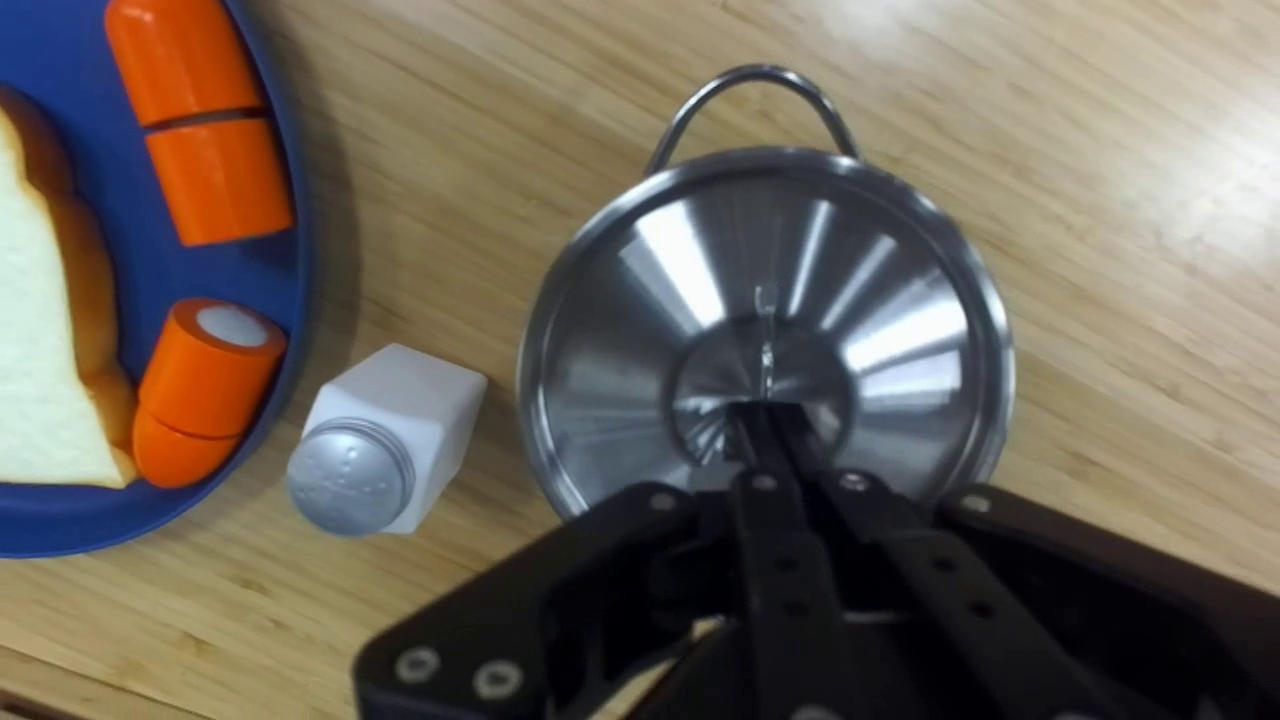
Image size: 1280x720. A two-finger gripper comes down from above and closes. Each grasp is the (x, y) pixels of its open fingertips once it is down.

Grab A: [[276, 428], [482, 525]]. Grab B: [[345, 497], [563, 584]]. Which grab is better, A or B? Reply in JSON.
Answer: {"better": "A", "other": "slips"}

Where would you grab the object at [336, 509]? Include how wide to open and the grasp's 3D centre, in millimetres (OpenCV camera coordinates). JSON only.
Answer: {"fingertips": [[295, 401], [487, 468]], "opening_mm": 58, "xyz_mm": [-71, 21, 211]}

